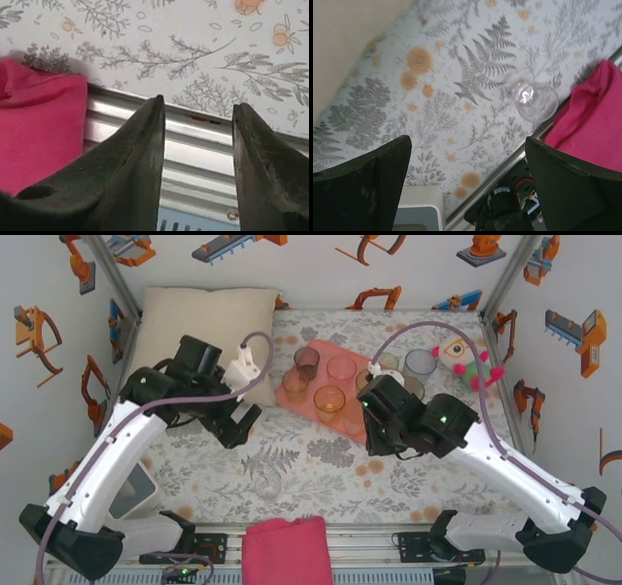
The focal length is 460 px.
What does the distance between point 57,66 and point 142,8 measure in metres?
0.09

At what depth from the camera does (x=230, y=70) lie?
0.36 metres

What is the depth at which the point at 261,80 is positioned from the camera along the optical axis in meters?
0.36

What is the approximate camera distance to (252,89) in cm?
36.4

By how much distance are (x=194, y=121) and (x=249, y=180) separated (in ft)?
0.96

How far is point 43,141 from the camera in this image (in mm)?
376

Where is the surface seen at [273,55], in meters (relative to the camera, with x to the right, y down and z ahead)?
(0.093, -0.047, 0.347)

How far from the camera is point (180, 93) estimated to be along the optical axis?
379 millimetres

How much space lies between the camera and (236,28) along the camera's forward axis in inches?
13.55

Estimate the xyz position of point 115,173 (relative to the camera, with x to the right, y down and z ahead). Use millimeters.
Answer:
(-7, 11, 90)

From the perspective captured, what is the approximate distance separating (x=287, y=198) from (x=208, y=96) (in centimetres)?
30.5

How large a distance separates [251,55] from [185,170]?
12.5 cm

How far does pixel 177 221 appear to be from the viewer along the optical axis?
0.44m

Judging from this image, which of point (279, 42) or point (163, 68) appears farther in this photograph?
point (163, 68)

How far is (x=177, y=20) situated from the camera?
351 mm

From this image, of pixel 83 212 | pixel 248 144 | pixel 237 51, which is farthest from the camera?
pixel 237 51

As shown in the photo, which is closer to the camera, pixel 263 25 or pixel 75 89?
pixel 263 25

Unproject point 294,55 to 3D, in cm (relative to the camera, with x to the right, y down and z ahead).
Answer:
(10.9, -4.6, 34.3)

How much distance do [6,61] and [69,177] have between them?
1.051 ft

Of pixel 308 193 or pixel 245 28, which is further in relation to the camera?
pixel 245 28

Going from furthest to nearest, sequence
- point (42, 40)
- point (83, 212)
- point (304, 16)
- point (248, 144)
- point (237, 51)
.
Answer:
point (42, 40), point (237, 51), point (304, 16), point (248, 144), point (83, 212)

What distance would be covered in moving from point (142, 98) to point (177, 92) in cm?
3.1

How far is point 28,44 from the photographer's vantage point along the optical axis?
1.275ft
